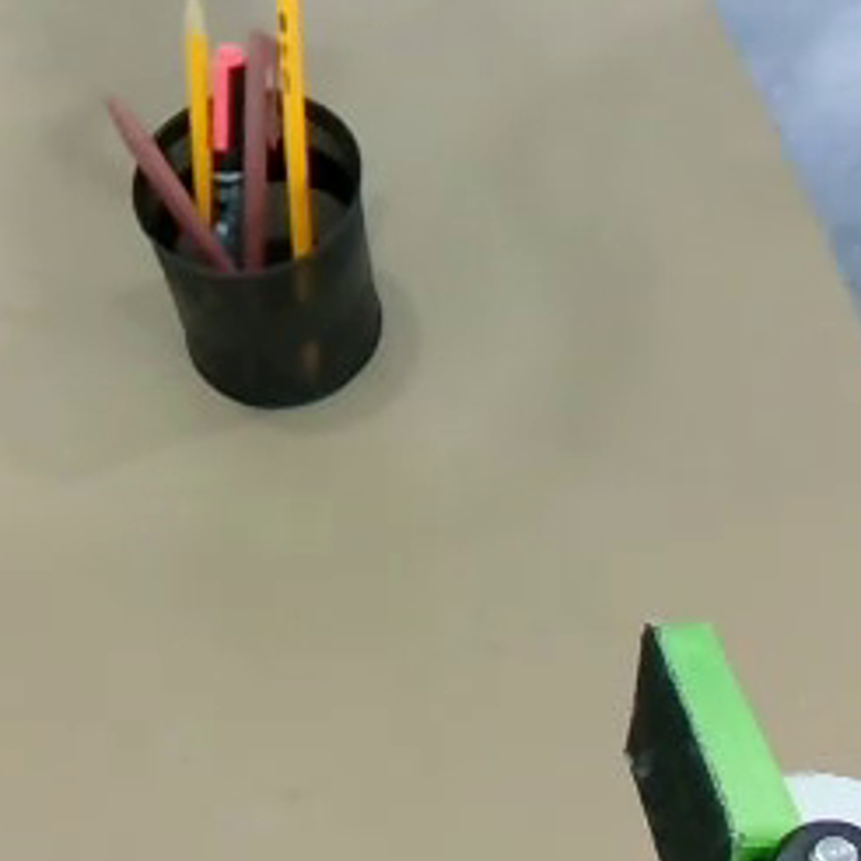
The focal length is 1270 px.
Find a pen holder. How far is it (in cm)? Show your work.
Position in the image: (281, 334)
Edges: (177, 304), (366, 230)
Size in the image = sqrt((366 - 177)^2 + (304 - 230)^2) = 203 px
Real size: about 7.4 cm
Distance = focal length * real size / size in the image = 1270 * 7.4 / 203 = 46.3 cm
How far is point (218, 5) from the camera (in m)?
0.630
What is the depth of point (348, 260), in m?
0.455
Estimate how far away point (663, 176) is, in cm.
53.8
